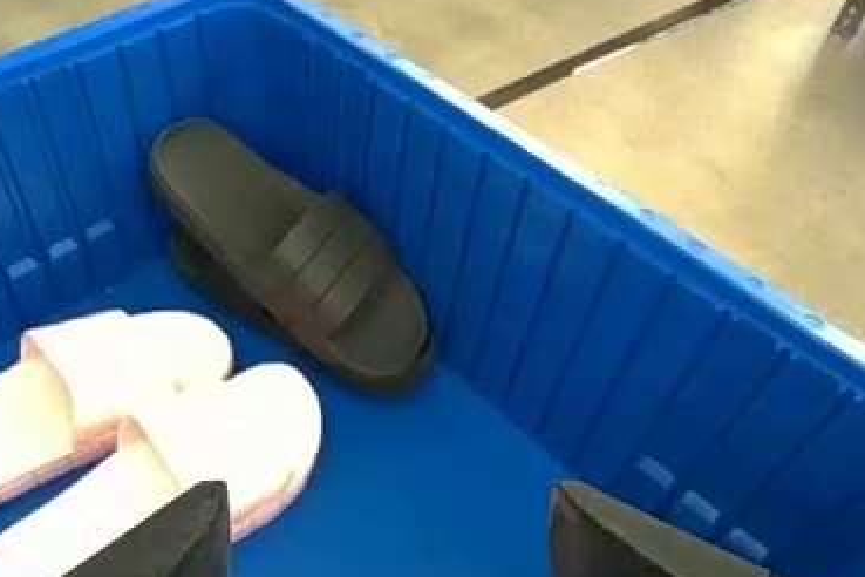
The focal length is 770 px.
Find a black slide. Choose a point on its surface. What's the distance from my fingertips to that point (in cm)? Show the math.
Where the fingertips would meet: pixel (409, 510), depth ~ 10.9 cm
Black slide: pixel (280, 249), depth ~ 49.8 cm
Forward = object depth - fingertip depth = 49.8 - 10.9 = 38.9 cm
Right of the fingertips ~ -4.6 cm
Down from the fingertips ~ -10.4 cm
Distance = sqrt(forward**2 + right**2 + down**2) = sqrt(38.9**2 + (-4.6)**2 + (-10.4)**2) = 40.5 cm
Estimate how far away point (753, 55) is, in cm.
245.9
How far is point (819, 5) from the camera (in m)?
2.660
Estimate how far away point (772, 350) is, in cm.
36.5
